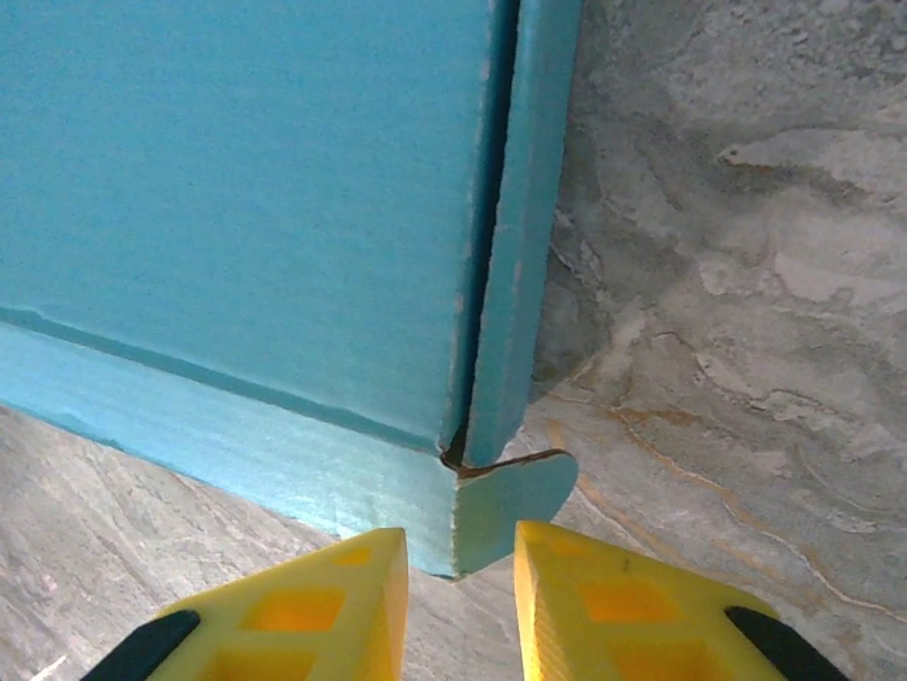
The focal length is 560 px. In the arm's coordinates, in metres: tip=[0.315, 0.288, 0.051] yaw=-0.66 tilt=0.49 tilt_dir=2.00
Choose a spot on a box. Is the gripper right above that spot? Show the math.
Box: at (278, 206)
Going straight down, the gripper lands at: (461, 550)
Offset right in the picture ≈ -0.033 m
Offset up in the picture ≈ 0.057 m
Picture right, in the arm's axes = (cos(yaw), sin(yaw)) = (cos(-0.66), sin(-0.66)) = (0.790, -0.613)
Picture up, in the arm's axes = (-sin(yaw), cos(yaw)) = (0.613, 0.790)
Move = offset right * picture right + offset up * picture up = -0.033 * (0.790, -0.613) + 0.057 * (0.613, 0.790) = (0.009, 0.065) m
Goal = tip + move = (0.315, 0.288) + (0.009, 0.065) = (0.324, 0.353) m
Length of the move = sqrt(0.009^2 + 0.065^2) = 0.066 m
Lined up (within 0.02 m)? 0.066 >= 0.02, so no
